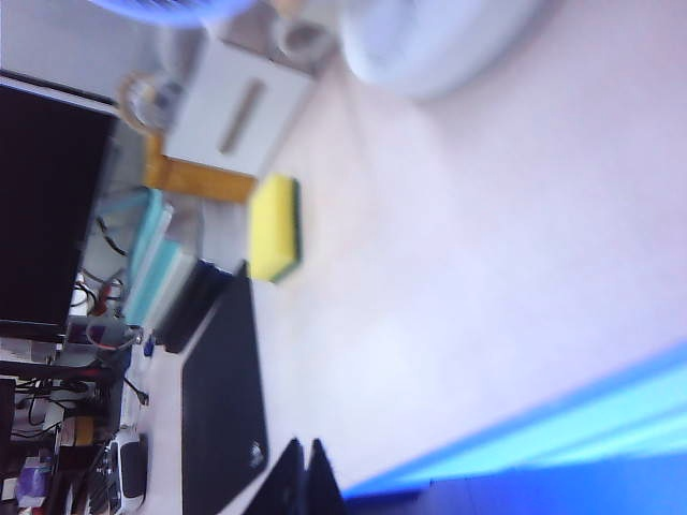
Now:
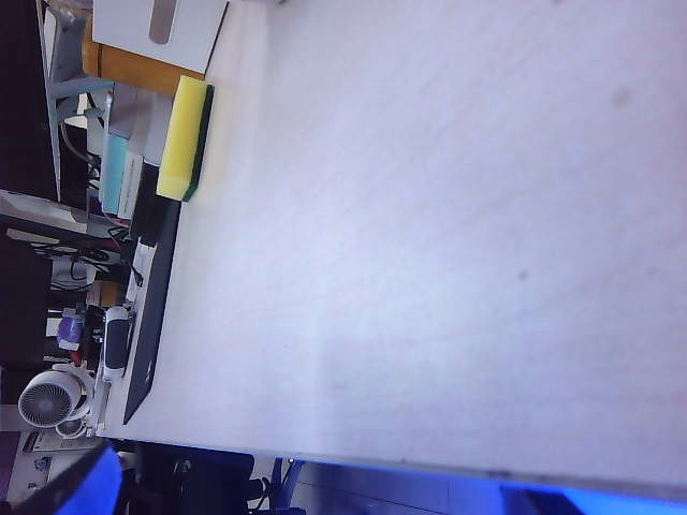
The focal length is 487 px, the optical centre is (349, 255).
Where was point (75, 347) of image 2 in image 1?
[39, 502]
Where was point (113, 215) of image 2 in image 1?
[136, 327]
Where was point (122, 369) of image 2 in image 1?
[141, 497]
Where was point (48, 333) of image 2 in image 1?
[5, 495]
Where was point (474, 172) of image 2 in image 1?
out of view
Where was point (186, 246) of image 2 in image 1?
[299, 316]
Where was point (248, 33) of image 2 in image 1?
[373, 125]
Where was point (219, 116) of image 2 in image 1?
[331, 196]
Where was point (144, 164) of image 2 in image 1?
[199, 263]
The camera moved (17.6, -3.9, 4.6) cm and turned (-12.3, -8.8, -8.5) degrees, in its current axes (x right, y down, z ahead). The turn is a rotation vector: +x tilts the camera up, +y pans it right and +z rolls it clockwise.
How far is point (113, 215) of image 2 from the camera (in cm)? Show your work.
In image 1: (136, 327)
Lens distortion: small
Without the rotation = (136, 327) rotated by (12.3, 8.8, 8.5) degrees = (220, 196)
Parallax in x = 220 − 113 = 107 px
Pixels from centre = 220 − 349 = -129 px
Depth = (focal length × move right − pixels from centre × move ahead) ÷ parallax = (487 × 17.6 − (-129) × 4.6) ÷ 107 = (8571.2 − (-593.4)) ÷ 107 = 9164.6 ÷ 107 = 85.7 cm
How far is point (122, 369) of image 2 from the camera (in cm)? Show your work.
In image 1: (141, 497)
Lens distortion: small
Without the rotation = (141, 497) rotated by (12.3, 8.8, 8.5) degrees = (214, 345)
Parallax in x = 214 − 122 = 92 px
Pixels from centre = 214 − 349 = -135 px
Depth = (focal length × move right − pixels from centre × move ahead) ÷ parallax = (487 × 17.6 − (-135) × 4.6) ÷ 92 = (8571.2 − (-621)) ÷ 92 = 9192.2 ÷ 92 = 99.9 cm
